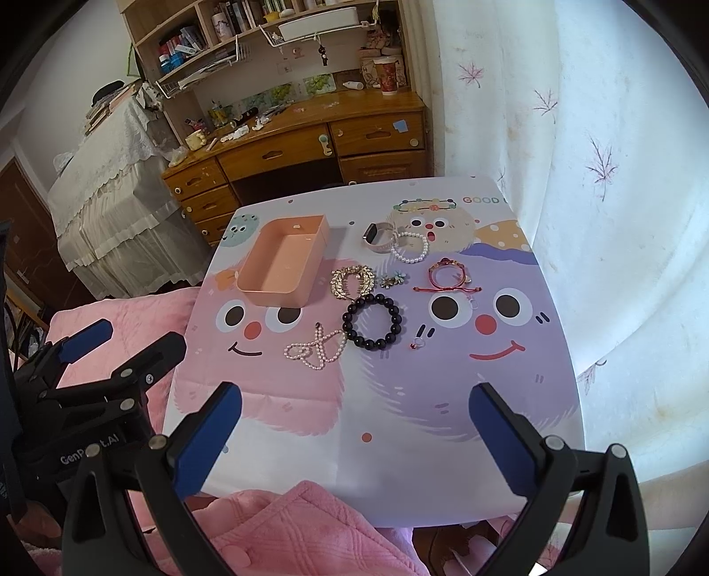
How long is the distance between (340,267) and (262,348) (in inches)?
7.39

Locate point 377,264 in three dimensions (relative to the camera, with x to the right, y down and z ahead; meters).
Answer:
(0.037, -0.068, 0.453)

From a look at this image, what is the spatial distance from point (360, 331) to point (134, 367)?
0.316 m

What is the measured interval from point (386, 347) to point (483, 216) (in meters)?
0.331

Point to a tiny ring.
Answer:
(415,344)

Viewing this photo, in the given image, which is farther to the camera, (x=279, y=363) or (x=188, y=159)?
(x=188, y=159)

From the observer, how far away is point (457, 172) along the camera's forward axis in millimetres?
601

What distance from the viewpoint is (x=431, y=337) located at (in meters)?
0.364

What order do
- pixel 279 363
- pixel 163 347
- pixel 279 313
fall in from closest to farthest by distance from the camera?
pixel 163 347 → pixel 279 363 → pixel 279 313

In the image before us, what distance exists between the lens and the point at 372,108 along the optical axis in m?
0.766

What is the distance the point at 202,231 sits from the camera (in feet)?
4.088

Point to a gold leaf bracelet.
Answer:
[352,281]

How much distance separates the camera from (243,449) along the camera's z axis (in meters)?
0.322

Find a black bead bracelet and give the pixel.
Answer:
(373,322)

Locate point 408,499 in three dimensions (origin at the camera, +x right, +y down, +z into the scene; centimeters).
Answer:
(6.2, 23.0, 25.7)

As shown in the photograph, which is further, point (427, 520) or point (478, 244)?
point (478, 244)

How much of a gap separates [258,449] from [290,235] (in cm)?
40.5

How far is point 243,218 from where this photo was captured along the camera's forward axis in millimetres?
622

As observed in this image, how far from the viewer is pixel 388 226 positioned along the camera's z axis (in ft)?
1.594

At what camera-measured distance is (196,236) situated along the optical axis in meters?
1.305

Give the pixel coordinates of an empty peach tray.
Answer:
[283,265]

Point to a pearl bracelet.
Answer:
(409, 247)

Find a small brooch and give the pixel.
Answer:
[392, 280]
